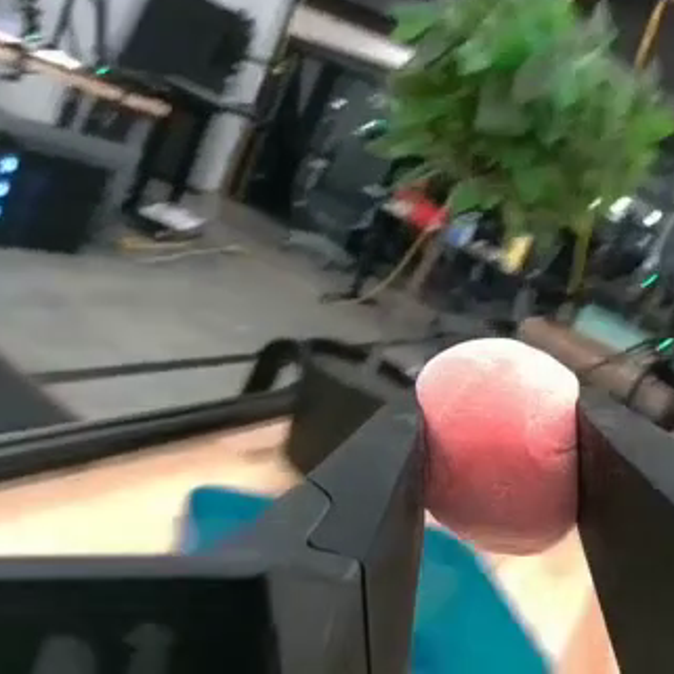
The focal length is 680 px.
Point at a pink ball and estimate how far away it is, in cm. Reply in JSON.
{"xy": [496, 391], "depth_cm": 9.9}
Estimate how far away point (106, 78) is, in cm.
343.3
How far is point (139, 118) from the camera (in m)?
3.702
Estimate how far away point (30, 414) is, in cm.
196.7
